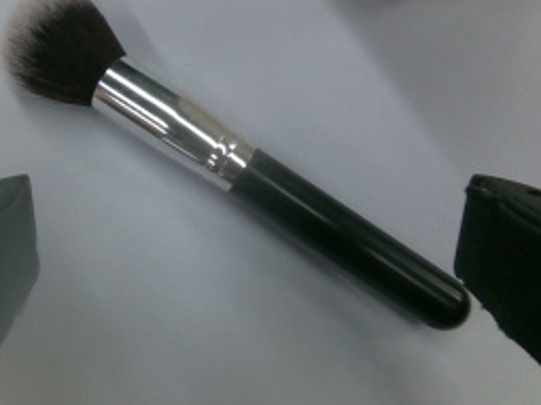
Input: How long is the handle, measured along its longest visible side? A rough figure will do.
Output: 7 centimetres
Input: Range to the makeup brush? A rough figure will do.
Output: 14 centimetres
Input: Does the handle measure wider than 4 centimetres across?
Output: no
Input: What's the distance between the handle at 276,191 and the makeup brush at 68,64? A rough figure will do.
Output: 7 centimetres
